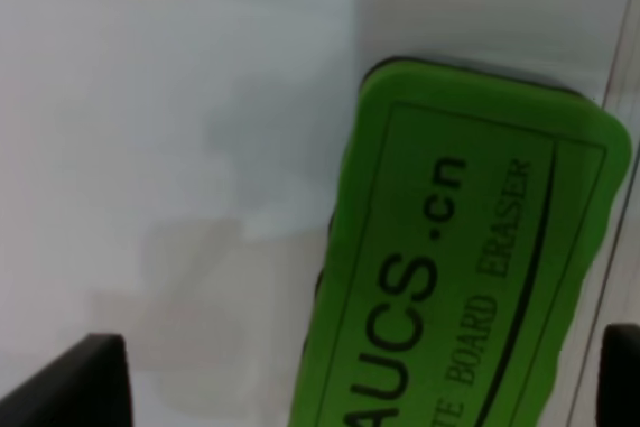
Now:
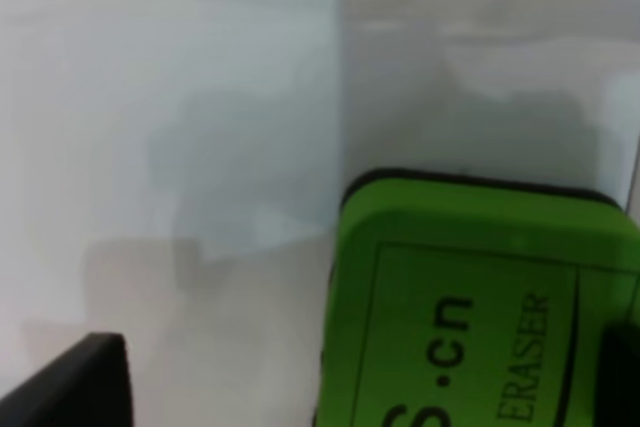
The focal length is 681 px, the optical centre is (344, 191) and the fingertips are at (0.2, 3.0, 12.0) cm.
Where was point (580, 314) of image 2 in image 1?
[554, 182]
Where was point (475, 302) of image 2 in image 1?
[468, 163]
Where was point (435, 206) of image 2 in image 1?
[441, 77]
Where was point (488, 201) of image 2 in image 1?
[485, 80]
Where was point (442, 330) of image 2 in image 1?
[438, 187]
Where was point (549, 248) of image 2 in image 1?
[533, 119]
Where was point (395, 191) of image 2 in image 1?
[408, 64]
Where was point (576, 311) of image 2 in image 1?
[551, 178]
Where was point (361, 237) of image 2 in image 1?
[377, 95]
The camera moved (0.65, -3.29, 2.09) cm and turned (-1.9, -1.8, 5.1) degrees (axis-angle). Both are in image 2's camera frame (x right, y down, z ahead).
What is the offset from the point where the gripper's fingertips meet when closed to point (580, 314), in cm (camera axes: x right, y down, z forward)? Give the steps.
Same point in image 1: (554, 182)
Lens distortion: small
Without the rotation = (554, 182) rotated by (1.9, 1.8, -5.1) degrees = (575, 139)
Disparity in y = 139 - 314 = -175 px
Pixels from centre = 139 - 191 = -52 px
Depth = (focal length · move down - pixels from centre · move ahead) / disparity = (681 · (-3.29) - (-52) · 2.09) / (-175) = (-2240.49 - (-108.68)) / (-175) = -2131.81 / (-175) = 12.2 cm
Right of the camera = (x - centre x) · depth / focal length = (580 - 344) · 12.2 / 681 = 4.2 cm
Down from the camera = (y - centre y) · depth / focal length = (314 - 191) · 12.2 / 681 = 2.2 cm
Offset = (right, down, depth) - fingertips = (4.2, 2.2, 12.2) - (0.2, 3.0, 12.0) = (4.0, -0.8, 0.2) cm
Would closing now pinch that exact spot? maybe
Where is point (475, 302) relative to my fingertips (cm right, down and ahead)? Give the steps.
Same point in image 1: (468, 163)
Lens distortion: small
Without the rotation = (468, 163) rotated by (1.9, 1.8, -5.1) degrees = (486, 128)
Disparity in y = 128 - 302 = -174 px
Pixels from centre = 128 - 191 = -63 px
Depth = (focal length · move down - pixels from centre · move ahead) / disparity = (681 · (-3.29) - (-63) · 2.09) / (-174) = (-2240.49 - (-131.67)) / (-174) = -2108.82 / (-174) = 12.1 cm
Right of the camera = (x - centre x) · depth / focal length = (475 - 344) · 12.1 / 681 = 2.3 cm
Down from the camera = (y - centre y) · depth / focal length = (302 - 191) · 12.1 / 681 = 2.0 cm
Offset = (right, down, depth) - fingertips = (2.3, 2.0, 12.1) - (0.2, 3.0, 12.0) = (2.1, -1.0, 0.1) cm
Would closing now pinch that exact spot? maybe
